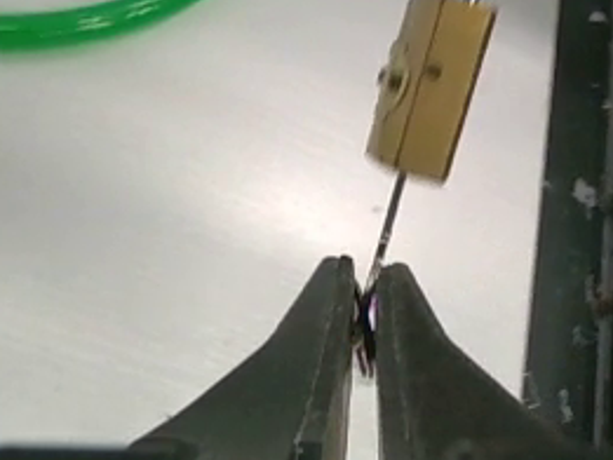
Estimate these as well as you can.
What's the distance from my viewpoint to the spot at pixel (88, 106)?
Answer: ~31 centimetres.
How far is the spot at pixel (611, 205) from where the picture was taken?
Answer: ~40 centimetres.
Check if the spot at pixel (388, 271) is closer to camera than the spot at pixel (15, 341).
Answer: Yes.
